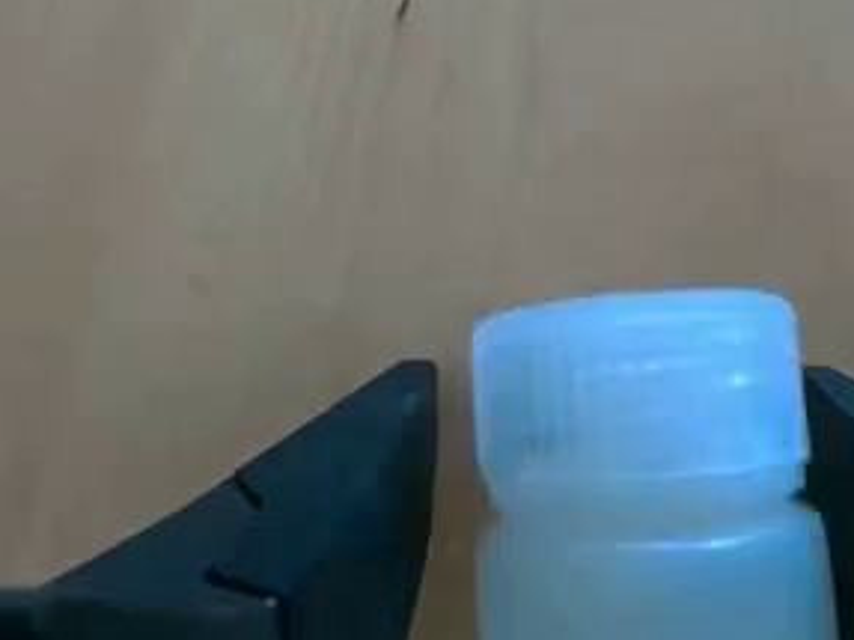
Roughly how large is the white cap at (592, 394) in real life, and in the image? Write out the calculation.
Physical size ≈ 3.2 cm
Edge pixels: (475, 406), (801, 373)
Size in pixels = √((801 - 475)² + (406 - 373)²) = 328 px
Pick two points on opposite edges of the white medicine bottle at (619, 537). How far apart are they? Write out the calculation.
Physical size ≈ 3.1 cm
Edge pixels: (482, 543), (821, 529)
Size in pixels = √((821 - 482)² + (543 - 529)²) = 339 px
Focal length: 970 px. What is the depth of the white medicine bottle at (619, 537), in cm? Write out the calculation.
Depth = focal length · physical size / size in pixels = 970 · 3.1 / 339 = 8.9 cm
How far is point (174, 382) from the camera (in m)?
0.115
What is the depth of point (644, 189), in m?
0.115
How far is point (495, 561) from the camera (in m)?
0.089
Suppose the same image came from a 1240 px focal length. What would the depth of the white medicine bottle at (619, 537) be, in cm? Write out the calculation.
Depth = focal length · physical size / size in pixels = 1240 · 3.1 / 339 = 11.3 cm
